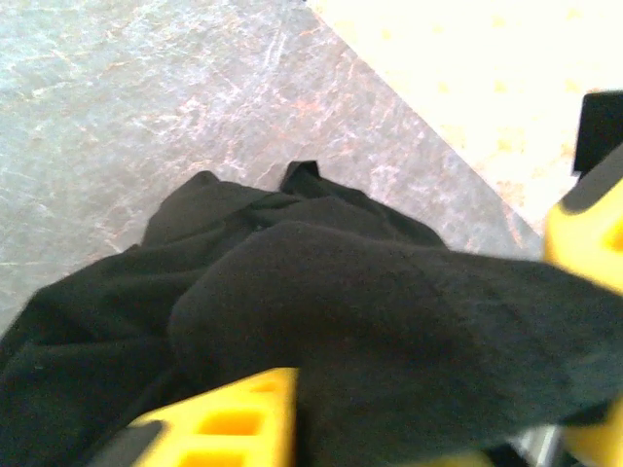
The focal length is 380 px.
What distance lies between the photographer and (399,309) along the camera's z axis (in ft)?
0.212

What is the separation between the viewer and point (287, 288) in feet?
0.283

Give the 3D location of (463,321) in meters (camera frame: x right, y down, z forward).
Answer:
(0.023, 0.013, 0.056)

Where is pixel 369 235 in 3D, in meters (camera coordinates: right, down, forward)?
(0.057, 0.001, 0.352)

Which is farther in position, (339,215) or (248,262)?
(339,215)

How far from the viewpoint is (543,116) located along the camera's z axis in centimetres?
57.7

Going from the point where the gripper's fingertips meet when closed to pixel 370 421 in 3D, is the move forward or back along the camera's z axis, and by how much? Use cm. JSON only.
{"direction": "back", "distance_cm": 3.3}

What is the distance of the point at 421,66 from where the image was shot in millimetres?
663

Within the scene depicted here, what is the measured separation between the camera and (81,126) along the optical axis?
353mm

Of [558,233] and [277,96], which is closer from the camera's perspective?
[558,233]

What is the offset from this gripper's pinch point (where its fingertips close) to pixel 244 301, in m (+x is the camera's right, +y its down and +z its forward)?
(-0.017, -0.018, 0.004)

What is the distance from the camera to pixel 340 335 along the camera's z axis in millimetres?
75

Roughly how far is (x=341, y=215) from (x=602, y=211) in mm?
289

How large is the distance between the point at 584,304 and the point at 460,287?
0.016 meters

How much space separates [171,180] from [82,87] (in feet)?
0.442

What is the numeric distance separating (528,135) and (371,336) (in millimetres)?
656

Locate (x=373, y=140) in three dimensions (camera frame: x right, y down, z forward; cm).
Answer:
(9.2, -12.9, 52.7)

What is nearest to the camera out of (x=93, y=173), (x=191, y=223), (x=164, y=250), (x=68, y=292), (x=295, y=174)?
(x=68, y=292)

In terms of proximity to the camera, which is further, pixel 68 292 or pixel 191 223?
pixel 191 223

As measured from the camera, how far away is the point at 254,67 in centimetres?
50.5

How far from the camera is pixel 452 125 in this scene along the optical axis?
67.2 centimetres

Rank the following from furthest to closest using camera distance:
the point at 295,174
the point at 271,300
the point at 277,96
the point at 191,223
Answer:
1. the point at 277,96
2. the point at 295,174
3. the point at 191,223
4. the point at 271,300

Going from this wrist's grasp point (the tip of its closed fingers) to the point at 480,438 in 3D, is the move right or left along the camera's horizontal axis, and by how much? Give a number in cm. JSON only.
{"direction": "right", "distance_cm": 2.2}

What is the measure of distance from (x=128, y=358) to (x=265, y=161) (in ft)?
0.835

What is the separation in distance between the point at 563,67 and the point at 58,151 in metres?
0.634

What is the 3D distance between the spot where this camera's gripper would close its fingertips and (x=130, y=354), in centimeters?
18.2

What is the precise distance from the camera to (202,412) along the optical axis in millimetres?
68
